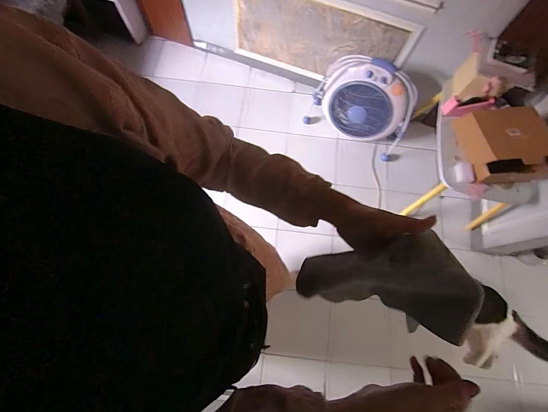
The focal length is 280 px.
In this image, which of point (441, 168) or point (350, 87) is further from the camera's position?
point (350, 87)

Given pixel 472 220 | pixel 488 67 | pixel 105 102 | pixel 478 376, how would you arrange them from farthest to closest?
1. pixel 472 220
2. pixel 478 376
3. pixel 488 67
4. pixel 105 102

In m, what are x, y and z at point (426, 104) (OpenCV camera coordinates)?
(0.875, -0.581, 1.591)

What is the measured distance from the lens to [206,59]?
6.744ft

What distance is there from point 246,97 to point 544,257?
6.531 feet

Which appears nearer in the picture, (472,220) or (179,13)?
(472,220)

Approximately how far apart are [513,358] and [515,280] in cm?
39.1

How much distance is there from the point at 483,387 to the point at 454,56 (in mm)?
1601

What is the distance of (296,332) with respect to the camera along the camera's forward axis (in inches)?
36.38

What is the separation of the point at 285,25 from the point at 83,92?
5.599 feet

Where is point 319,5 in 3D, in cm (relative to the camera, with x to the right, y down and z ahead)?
(23.5, -102.2, 141.9)

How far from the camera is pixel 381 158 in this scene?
1698 mm

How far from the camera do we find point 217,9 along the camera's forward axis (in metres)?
1.678

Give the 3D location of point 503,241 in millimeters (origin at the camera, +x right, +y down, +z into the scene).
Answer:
(1137, 173, 1367)

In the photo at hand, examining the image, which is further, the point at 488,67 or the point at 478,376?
the point at 478,376

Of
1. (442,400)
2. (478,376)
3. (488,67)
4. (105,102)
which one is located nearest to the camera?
(105,102)

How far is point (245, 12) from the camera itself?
1604 mm

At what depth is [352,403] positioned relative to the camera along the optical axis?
320 mm

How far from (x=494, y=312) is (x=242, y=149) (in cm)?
160.0

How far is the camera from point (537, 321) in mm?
1421

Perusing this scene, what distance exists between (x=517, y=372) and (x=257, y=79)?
7.523 ft

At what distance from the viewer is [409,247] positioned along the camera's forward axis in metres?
0.315

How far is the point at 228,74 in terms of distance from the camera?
6.891ft
